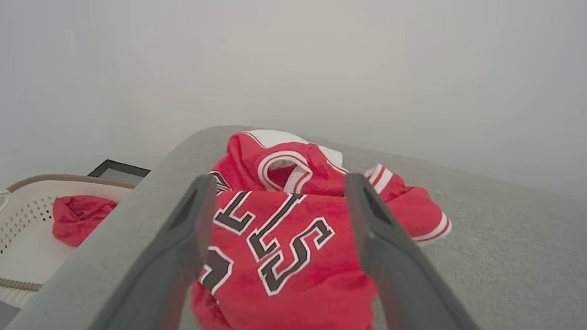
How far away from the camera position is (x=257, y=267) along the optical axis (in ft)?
0.800

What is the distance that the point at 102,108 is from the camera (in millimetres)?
758

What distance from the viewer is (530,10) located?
441 millimetres

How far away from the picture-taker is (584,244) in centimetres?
35.2

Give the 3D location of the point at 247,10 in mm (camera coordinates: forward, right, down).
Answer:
(523, -79, -261)

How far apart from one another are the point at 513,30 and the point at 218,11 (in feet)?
1.538

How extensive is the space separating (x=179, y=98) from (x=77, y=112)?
0.834 feet

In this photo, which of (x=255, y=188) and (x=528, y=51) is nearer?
(x=255, y=188)

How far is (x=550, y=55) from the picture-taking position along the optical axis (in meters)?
0.476

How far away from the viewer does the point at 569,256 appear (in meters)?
0.336

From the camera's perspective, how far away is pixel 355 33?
50.9cm

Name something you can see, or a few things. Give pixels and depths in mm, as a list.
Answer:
- plain red cloth (77, 219): 592 mm
- garment (291, 270): 241 mm

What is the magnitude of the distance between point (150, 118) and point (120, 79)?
0.107 meters

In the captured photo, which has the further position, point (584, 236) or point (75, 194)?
point (75, 194)

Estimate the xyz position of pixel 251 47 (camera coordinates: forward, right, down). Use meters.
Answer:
(0.564, -0.077, -0.211)

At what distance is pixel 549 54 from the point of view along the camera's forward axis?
0.476 metres

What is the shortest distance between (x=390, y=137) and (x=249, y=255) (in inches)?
17.52

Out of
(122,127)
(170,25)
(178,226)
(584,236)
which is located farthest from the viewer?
(122,127)
